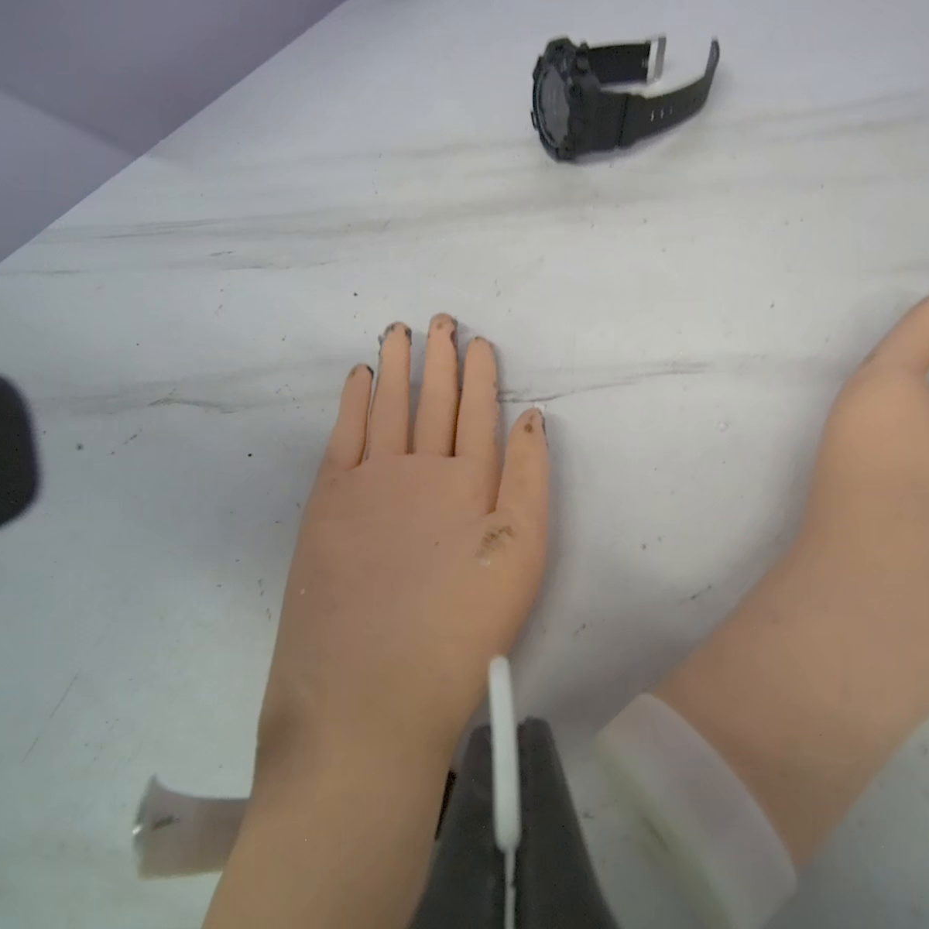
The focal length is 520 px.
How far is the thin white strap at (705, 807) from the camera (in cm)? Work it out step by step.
Real size ≈ 2.1 cm
Opposite edges: (657, 838), (742, 784)
Apparent size = √((742 - 657)² + (838 - 784)²) = 101 px
Distance = focal length · real size / apparent size = 520 · 2.1 / 101 = 10.8 cm
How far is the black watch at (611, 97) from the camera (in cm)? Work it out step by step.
Real size ≈ 10.3 cm
Opposite edges: (532, 98), (706, 97)
Apparent size = √((706 - 532)² + (98 - 97)²) = 174 px
Distance = focal length · real size / apparent size = 520 · 10.3 / 174 = 30.8 cm
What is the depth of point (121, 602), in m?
0.210
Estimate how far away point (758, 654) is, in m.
0.133
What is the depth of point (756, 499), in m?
0.188
